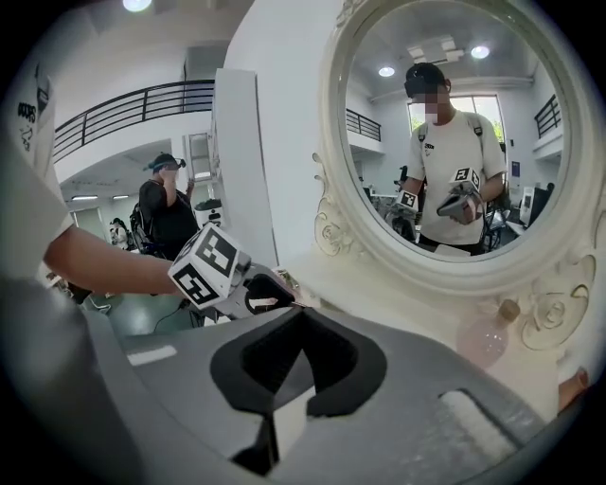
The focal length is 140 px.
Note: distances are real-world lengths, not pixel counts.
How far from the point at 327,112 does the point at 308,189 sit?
0.794 feet

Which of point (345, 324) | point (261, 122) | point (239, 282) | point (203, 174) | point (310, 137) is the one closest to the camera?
point (345, 324)

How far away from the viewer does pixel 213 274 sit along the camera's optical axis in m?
0.142

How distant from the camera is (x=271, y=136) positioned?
0.616m

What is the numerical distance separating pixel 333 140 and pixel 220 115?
74.1 centimetres

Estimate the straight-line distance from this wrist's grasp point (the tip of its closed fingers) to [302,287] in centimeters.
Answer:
30.2

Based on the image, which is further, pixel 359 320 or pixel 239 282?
pixel 239 282

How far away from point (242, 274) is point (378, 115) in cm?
604.5

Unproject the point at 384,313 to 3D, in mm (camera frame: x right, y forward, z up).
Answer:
(158, 237, -146)

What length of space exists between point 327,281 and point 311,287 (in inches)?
1.77

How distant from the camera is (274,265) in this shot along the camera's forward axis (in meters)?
1.022

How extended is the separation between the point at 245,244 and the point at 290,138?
654mm

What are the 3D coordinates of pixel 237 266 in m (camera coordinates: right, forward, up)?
(-0.097, 0.197, -0.043)

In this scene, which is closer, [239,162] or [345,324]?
[345,324]

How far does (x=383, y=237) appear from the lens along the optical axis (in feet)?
0.903

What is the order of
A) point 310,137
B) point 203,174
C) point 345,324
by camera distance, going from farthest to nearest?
point 203,174, point 310,137, point 345,324

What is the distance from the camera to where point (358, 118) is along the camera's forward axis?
3733mm

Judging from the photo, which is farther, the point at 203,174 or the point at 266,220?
the point at 203,174

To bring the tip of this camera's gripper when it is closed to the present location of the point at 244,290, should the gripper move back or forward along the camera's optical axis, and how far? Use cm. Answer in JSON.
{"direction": "forward", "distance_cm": 9.0}

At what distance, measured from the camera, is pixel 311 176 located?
43.2cm

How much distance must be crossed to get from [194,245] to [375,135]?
19.970ft

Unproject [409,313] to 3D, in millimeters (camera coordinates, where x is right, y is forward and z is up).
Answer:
(208, 223, -148)

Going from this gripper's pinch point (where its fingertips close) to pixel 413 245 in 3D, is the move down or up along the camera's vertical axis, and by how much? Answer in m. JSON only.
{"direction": "up", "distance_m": 0.036}

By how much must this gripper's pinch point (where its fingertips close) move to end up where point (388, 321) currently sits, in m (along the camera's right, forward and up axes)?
(0.163, 0.111, -0.100)

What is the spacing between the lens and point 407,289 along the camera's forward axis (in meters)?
0.254

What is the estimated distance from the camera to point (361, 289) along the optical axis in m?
0.312

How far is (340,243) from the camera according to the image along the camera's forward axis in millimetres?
389
